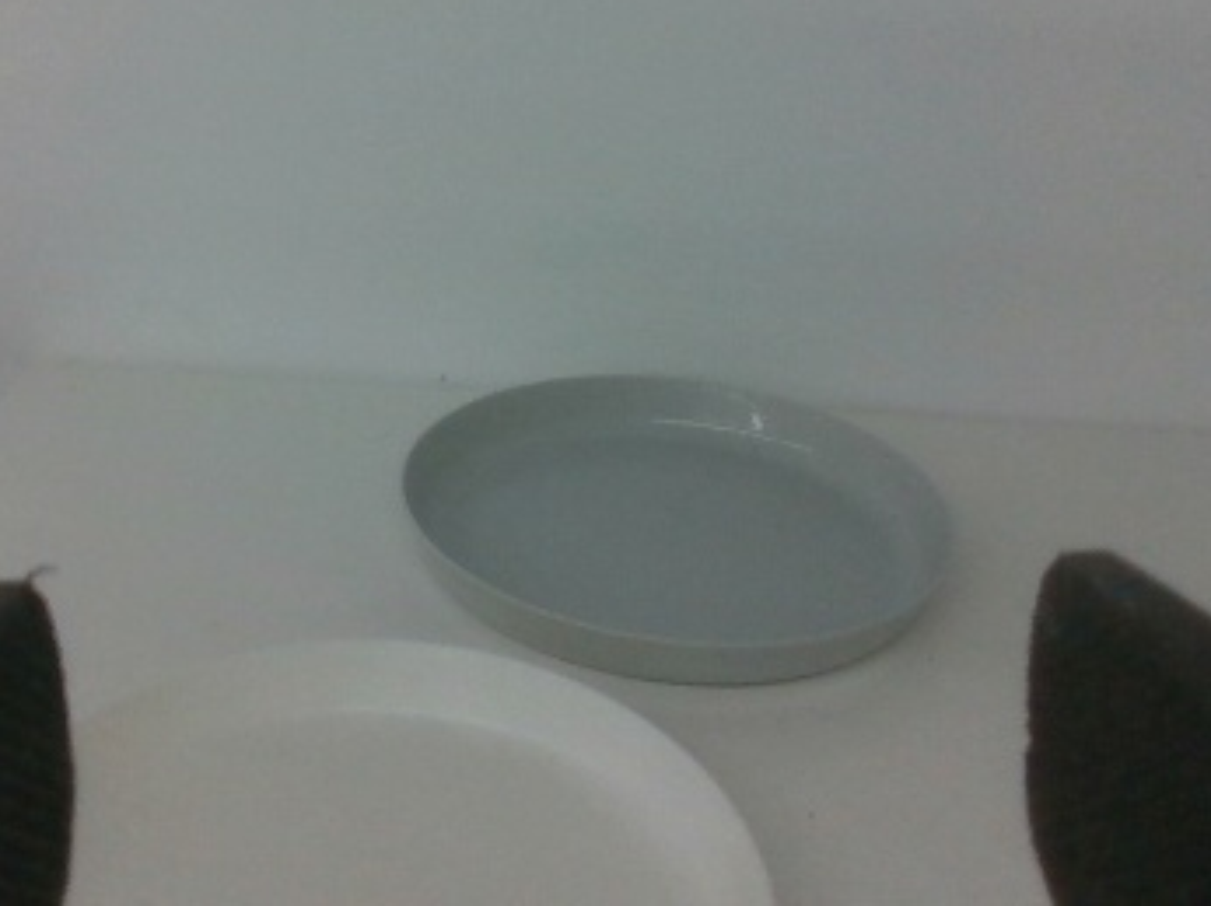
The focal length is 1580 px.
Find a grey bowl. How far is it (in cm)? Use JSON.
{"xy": [673, 515], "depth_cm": 55.8}
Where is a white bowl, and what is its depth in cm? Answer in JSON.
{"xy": [397, 785], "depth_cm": 41.5}
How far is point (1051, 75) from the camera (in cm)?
60.8
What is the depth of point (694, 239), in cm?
63.8
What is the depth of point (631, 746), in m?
0.426
